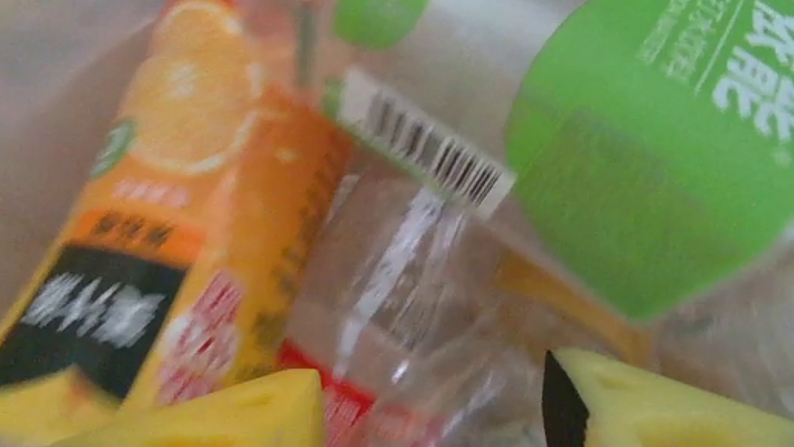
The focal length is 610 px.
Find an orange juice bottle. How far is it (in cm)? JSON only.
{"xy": [160, 295], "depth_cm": 11.5}
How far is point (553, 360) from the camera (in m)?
0.087
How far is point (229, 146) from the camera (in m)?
0.133
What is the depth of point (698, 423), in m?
0.069
